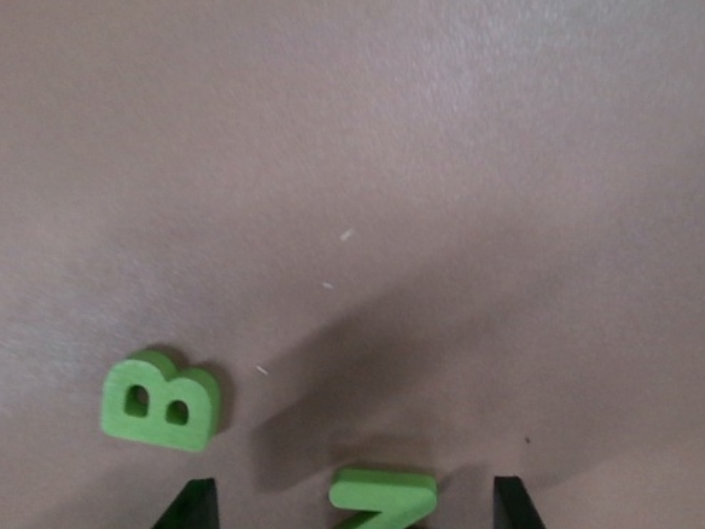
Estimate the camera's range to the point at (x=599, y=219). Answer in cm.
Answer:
around 14.7 centimeters
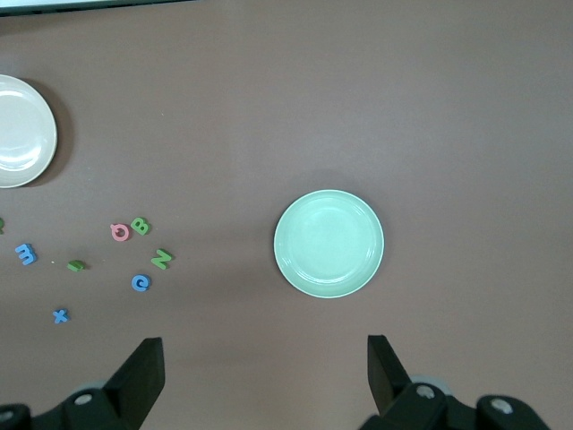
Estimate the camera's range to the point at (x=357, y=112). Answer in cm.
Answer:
around 62.6 centimeters
